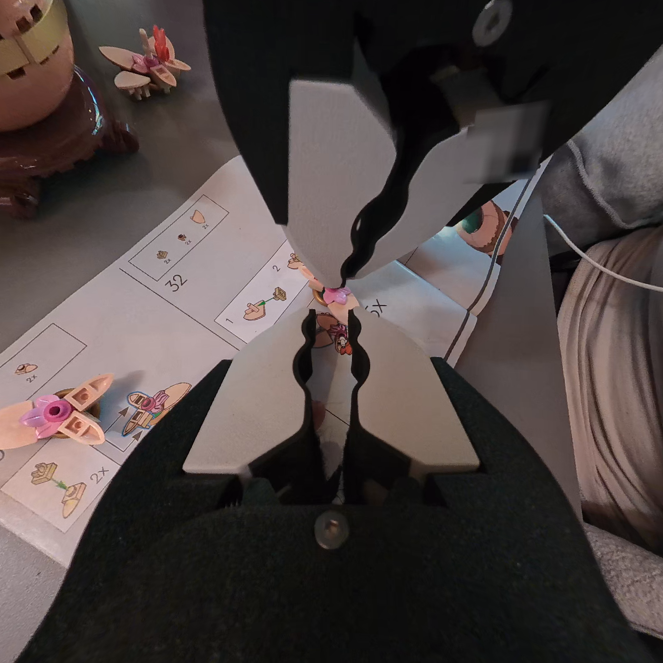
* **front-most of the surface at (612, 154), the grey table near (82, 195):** grey table near (82, 195)
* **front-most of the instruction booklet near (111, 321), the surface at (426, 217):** surface at (426, 217)
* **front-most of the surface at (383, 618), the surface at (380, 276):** surface at (383, 618)
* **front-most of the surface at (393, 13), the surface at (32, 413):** surface at (393, 13)
